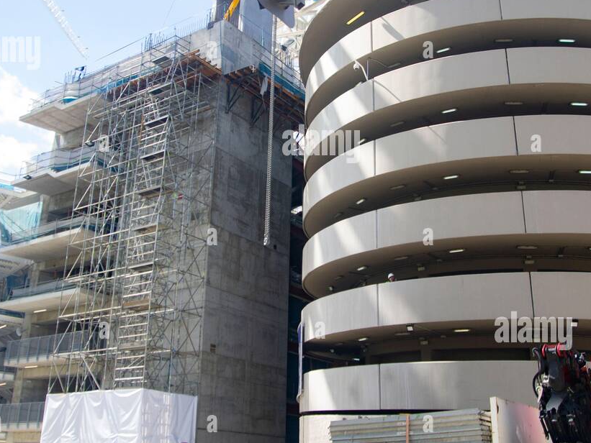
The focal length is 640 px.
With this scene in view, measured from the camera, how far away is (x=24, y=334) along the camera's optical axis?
3960 centimetres

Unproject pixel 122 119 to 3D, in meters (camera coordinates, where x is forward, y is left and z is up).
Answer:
(35.95, 9.72, 5.80)

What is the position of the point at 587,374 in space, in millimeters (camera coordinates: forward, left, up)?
(14074, -6442, -3369)

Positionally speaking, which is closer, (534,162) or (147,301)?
(534,162)

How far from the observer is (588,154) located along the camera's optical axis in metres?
23.6

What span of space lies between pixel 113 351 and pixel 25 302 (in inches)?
405

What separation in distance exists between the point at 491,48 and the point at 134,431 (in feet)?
71.8

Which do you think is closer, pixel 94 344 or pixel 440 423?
pixel 440 423

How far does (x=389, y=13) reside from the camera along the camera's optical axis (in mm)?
30193

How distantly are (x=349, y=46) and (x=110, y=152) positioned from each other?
1467 centimetres

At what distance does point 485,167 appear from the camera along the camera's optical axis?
25386mm

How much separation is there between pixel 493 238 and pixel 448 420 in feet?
33.5

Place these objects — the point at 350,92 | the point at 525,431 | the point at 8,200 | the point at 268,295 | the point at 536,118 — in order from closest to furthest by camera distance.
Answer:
the point at 525,431 → the point at 536,118 → the point at 350,92 → the point at 268,295 → the point at 8,200

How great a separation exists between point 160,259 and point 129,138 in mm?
8024

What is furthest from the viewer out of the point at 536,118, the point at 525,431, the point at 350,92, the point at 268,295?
the point at 268,295

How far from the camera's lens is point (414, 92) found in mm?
26470

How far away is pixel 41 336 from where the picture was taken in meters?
36.3

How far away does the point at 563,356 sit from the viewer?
1375 centimetres

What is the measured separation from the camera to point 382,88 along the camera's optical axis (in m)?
27.3

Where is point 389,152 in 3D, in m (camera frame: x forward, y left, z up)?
(26.27, -3.91, 2.87)

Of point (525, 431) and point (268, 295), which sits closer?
point (525, 431)

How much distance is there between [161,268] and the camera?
31.0 metres

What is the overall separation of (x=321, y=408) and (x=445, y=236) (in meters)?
8.88
